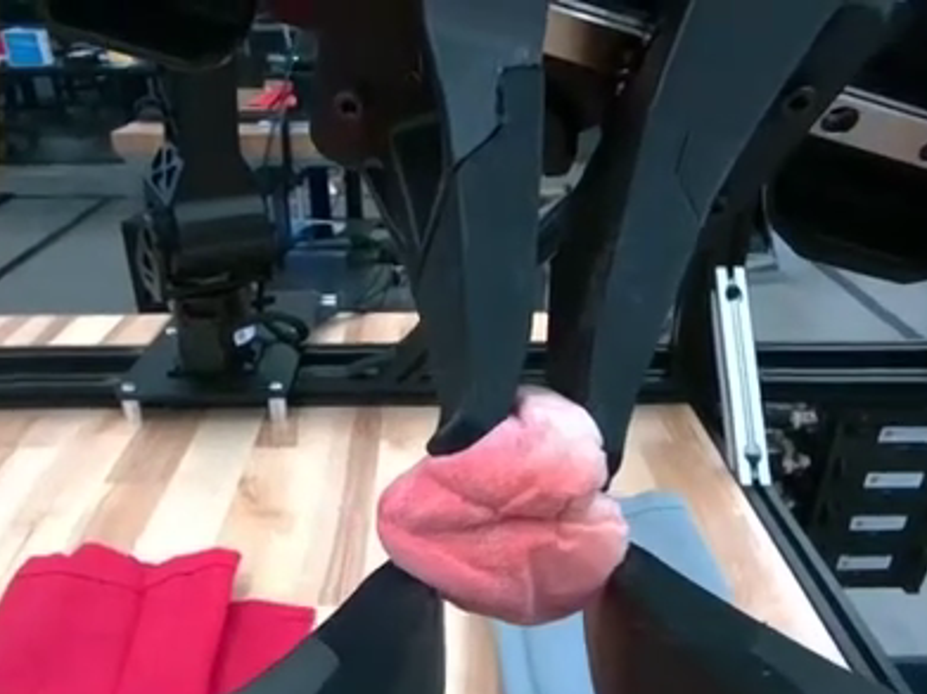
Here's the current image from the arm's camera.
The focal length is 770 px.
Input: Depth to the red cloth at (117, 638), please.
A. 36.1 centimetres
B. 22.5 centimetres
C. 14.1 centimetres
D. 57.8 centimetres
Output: A
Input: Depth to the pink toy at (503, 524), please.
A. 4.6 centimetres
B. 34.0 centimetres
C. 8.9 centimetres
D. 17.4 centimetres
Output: C
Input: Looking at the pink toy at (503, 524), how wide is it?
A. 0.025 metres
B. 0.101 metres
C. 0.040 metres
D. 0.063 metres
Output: A
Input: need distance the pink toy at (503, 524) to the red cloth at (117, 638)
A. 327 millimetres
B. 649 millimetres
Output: A
